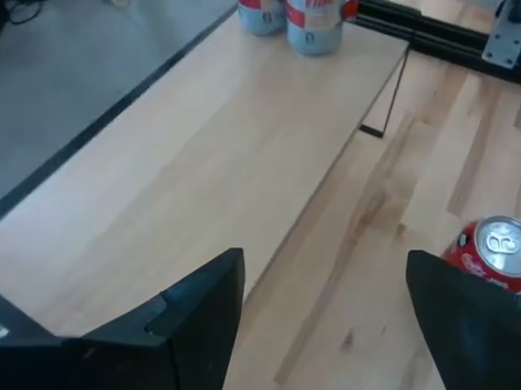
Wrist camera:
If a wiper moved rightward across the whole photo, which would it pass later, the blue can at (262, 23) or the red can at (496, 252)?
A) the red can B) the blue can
A
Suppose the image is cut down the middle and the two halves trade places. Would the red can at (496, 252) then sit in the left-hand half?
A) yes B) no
A
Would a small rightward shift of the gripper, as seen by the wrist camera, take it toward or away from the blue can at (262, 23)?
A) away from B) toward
A
